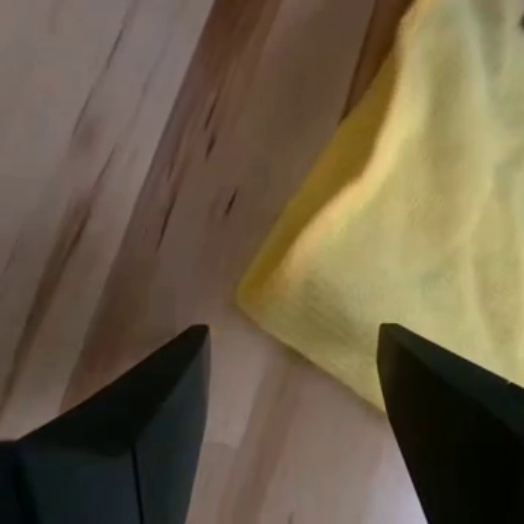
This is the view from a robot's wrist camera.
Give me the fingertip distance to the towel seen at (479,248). About 83 mm.
